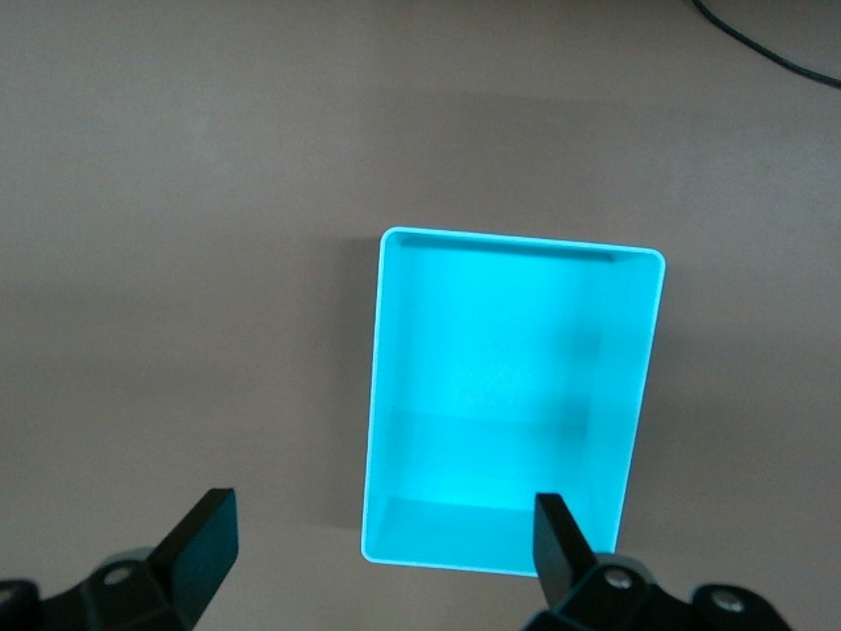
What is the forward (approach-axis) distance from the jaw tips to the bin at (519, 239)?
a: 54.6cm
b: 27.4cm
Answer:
b
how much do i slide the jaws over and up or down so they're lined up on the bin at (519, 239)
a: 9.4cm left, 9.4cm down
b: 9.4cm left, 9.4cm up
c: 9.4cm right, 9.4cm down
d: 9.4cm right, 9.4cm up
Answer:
d
